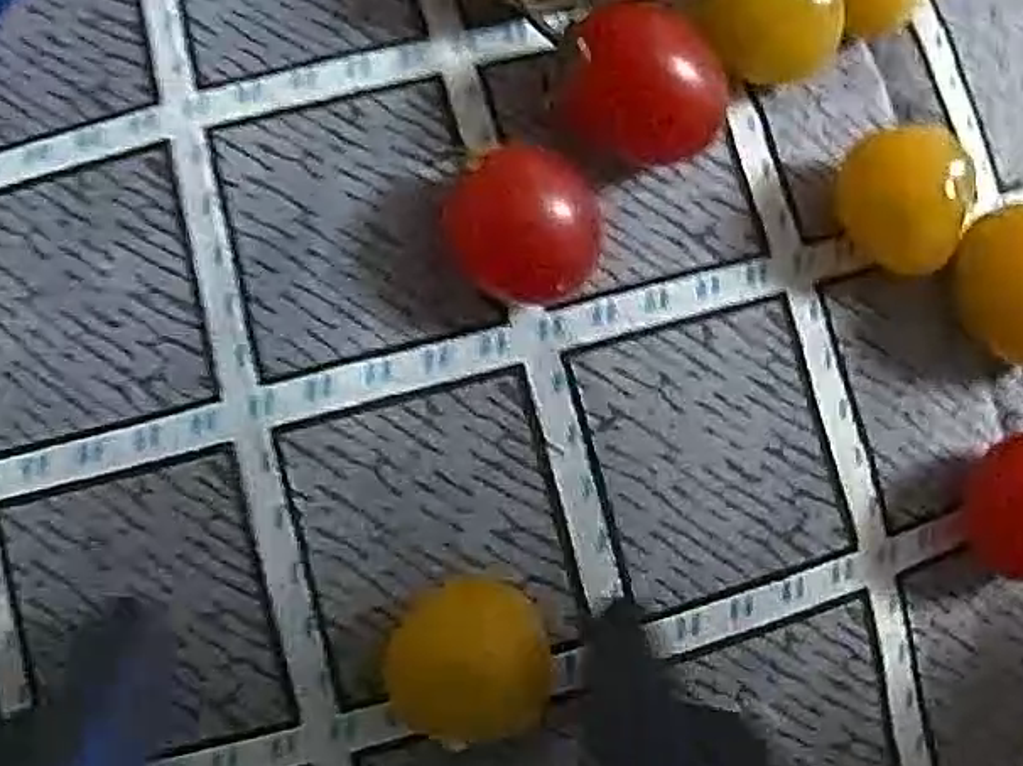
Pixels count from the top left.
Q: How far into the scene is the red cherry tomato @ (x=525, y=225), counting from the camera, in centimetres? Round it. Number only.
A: 12
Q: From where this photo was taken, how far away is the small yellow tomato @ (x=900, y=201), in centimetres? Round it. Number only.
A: 12
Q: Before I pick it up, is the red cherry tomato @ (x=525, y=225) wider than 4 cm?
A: nope
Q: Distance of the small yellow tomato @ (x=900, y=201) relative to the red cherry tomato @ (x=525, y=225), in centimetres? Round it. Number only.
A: 5
